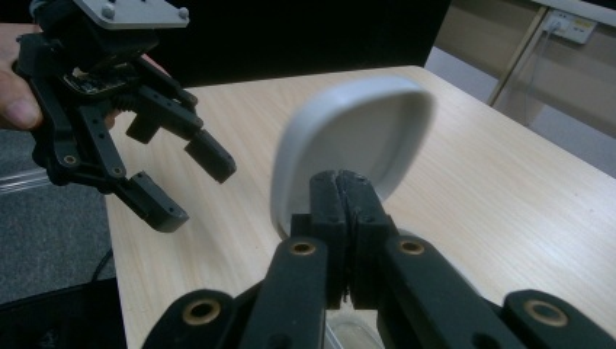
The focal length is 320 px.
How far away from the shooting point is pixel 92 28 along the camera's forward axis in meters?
0.160

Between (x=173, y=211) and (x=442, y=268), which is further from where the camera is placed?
(x=173, y=211)

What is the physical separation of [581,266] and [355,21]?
805mm

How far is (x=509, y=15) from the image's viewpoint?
1.329 m

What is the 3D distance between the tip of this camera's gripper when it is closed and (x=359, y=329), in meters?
0.157

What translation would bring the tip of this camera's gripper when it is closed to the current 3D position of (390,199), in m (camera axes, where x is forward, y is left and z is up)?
(0.225, -0.080, -0.018)

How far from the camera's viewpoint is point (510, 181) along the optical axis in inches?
15.31

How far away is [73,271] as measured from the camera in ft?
2.678

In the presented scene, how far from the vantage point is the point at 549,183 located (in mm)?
394

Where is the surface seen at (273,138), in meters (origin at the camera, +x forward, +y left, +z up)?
(0.389, 0.040, 0.045)

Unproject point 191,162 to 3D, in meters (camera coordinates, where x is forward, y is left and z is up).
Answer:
(0.336, 0.123, 0.014)

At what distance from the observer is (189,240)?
0.267 metres

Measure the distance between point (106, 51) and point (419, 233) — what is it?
283 mm

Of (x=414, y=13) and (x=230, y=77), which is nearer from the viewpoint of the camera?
(x=230, y=77)

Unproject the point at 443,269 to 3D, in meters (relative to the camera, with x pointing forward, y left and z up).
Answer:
(0.063, -0.028, -0.019)

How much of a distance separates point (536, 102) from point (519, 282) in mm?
1382

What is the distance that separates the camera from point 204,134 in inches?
9.45

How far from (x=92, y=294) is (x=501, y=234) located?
45.9cm

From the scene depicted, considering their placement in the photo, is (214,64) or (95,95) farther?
(214,64)

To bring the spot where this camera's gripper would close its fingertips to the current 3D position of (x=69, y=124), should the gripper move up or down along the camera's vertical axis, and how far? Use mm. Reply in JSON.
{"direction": "up", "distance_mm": 36}

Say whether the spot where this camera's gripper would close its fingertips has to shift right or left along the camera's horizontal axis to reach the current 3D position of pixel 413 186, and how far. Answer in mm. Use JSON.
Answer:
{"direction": "right", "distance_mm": 112}

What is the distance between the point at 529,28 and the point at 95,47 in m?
1.593

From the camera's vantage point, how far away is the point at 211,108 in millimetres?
418

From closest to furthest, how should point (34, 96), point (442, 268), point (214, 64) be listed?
point (442, 268)
point (34, 96)
point (214, 64)

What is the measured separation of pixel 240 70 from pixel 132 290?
0.701 m

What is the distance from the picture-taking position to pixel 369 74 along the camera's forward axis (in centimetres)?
57.1

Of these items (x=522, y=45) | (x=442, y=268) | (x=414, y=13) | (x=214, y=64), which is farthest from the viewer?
(x=522, y=45)
